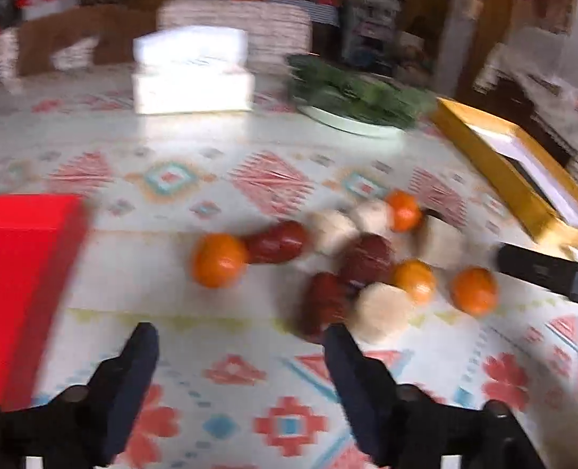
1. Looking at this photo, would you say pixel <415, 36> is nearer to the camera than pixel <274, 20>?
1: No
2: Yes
1
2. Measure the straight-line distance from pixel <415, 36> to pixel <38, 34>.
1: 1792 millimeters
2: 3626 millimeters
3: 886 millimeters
2
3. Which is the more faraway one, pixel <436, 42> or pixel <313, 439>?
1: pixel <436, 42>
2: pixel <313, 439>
1
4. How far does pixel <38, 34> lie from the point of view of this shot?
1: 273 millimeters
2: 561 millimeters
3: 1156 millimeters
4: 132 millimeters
2
